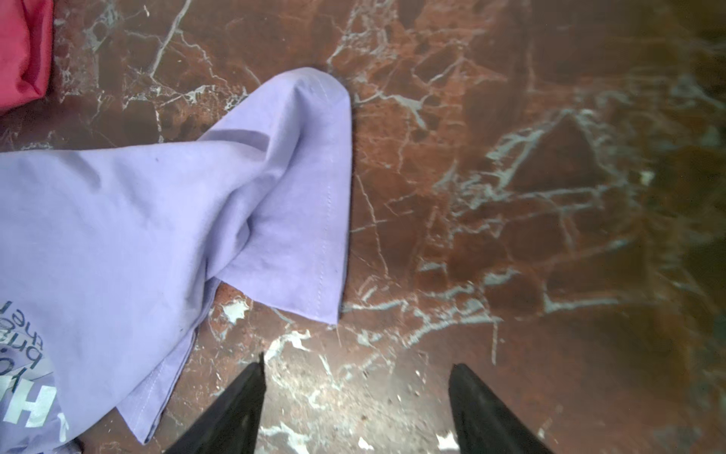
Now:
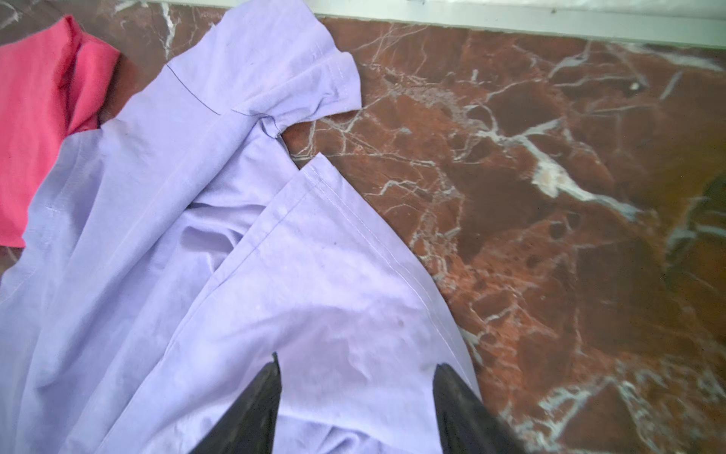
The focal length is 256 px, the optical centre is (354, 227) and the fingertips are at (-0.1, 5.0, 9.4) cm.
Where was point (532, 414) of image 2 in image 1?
[479, 168]
